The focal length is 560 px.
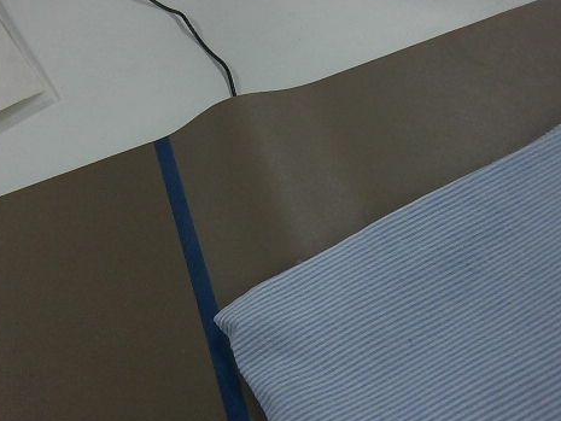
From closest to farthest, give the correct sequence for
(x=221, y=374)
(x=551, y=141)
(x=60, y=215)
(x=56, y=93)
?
(x=221, y=374), (x=551, y=141), (x=60, y=215), (x=56, y=93)

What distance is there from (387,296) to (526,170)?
0.104 metres

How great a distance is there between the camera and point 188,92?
0.534m

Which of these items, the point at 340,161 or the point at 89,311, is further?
the point at 340,161

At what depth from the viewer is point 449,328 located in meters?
0.264

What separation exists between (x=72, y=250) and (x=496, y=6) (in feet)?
1.421

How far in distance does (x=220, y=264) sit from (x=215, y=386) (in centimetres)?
6.6

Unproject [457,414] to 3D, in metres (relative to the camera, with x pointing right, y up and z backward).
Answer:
(0.078, -0.090, -0.240)

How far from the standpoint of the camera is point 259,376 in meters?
0.268

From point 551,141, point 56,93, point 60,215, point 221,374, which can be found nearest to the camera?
point 221,374

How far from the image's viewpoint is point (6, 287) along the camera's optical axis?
323mm

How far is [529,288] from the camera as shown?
26.6cm

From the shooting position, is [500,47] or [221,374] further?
[500,47]

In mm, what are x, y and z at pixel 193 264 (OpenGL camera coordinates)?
(-47, -30, -309)

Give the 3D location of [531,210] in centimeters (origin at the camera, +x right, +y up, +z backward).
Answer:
(13.1, 0.0, -28.8)

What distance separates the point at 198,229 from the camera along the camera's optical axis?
320 millimetres

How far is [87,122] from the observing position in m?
0.536

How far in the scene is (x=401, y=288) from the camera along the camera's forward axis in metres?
0.278

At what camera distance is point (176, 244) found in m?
0.318

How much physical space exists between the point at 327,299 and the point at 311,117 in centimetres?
12.2

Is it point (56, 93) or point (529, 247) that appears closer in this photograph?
point (529, 247)

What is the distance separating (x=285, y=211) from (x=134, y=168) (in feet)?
0.340

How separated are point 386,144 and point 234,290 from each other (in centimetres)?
12.2
